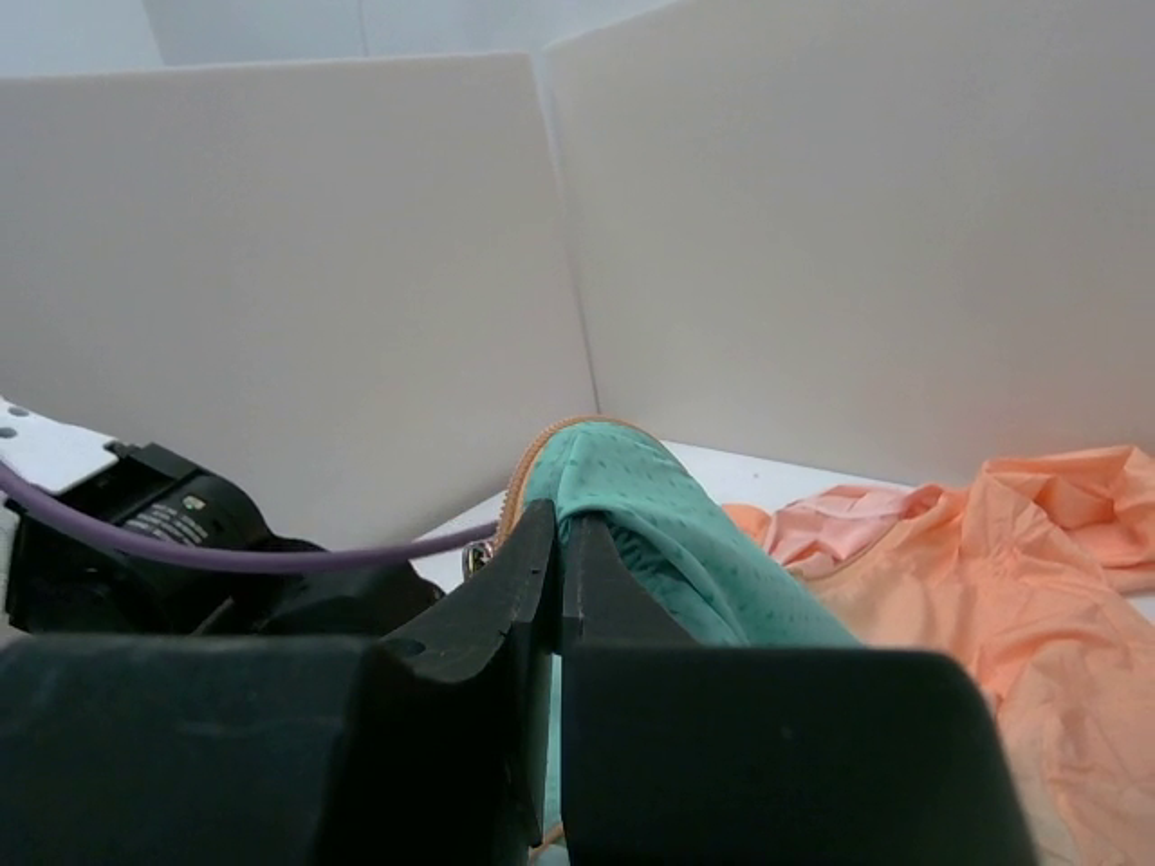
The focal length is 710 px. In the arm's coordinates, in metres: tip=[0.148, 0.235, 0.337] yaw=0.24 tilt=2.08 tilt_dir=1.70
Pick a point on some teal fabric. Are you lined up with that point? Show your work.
Teal fabric: pixel (731, 596)
Spot straight below the gripper: (565, 518)
Offset right in the picture ≈ 0.032 m
Offset up in the picture ≈ -0.002 m
Picture right, in the arm's axes = (cos(yaw), sin(yaw)) = (cos(0.24), sin(0.24)) = (0.971, 0.238)
Picture up, in the arm's axes = (-sin(yaw), cos(yaw)) = (-0.238, 0.971)
Move = offset right × picture right + offset up × picture up = 0.032 × (0.971, 0.238) + (-0.002) × (-0.238, 0.971) = (0.032, 0.006) m
Goal = tip + move = (0.148, 0.235) + (0.032, 0.006) = (0.180, 0.241) m
Length of the move = √(0.032² + 0.006²) = 0.033 m
Lined up (within 0.02 m)? 0.033 ≥ 0.02, so no
